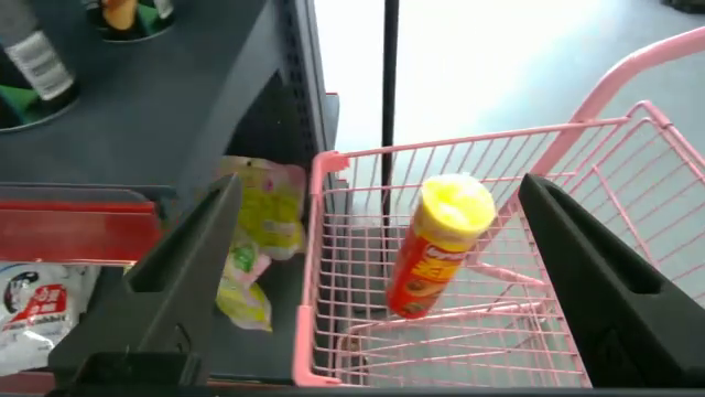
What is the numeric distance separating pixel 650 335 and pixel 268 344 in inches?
20.71

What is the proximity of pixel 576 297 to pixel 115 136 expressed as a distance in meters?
0.227

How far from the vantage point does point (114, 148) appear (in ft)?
0.632

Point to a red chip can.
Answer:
(437, 248)

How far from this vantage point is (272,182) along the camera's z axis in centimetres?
51.4

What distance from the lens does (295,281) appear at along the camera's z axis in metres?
0.578

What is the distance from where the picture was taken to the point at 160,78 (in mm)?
243

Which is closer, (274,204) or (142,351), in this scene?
(142,351)

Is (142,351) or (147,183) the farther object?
(147,183)

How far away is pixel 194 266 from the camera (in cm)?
8.7

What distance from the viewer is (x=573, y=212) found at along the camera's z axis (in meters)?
0.100

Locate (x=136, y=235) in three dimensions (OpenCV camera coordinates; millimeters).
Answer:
(-107, 18, 177)

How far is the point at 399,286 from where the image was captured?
0.414 m

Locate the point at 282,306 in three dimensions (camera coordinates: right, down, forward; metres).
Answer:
(-0.108, 0.167, 0.558)

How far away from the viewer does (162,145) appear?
0.193 m

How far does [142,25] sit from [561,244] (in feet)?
1.070

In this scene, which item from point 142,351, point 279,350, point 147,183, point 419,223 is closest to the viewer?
point 142,351

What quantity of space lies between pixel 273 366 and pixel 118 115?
1.344ft
